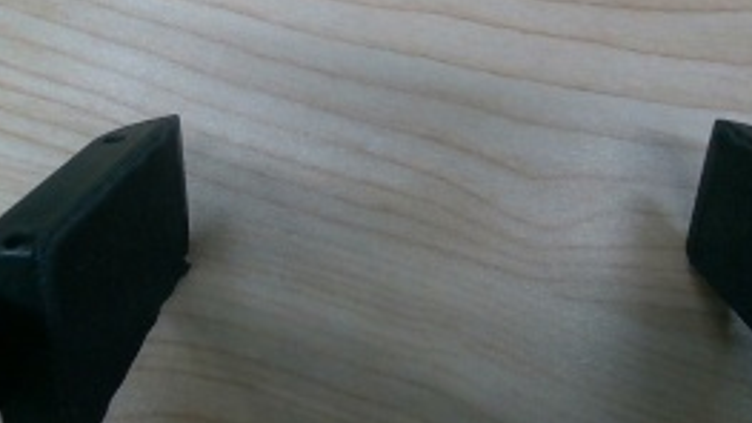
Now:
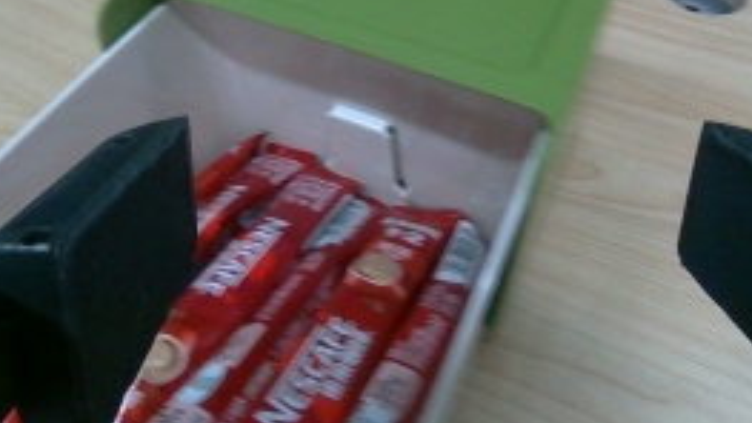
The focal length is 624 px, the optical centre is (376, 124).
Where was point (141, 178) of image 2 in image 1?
on the gripper
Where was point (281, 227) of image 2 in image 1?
out of view
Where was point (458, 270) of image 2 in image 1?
out of view
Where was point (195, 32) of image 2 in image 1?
out of view
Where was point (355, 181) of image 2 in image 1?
out of view
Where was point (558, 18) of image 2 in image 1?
out of view
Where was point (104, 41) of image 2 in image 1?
out of view
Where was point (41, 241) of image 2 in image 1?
on the gripper
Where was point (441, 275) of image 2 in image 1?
out of view
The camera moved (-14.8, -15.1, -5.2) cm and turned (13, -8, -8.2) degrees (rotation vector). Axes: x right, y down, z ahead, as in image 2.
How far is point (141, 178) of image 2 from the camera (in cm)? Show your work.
Same point in image 1: it moves with the camera, so can't triangulate
Depth by eye ~ 7.4 cm
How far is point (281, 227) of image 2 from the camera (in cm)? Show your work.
Same point in image 1: out of view, so can't triangulate
Depth by eye ~ 21.2 cm
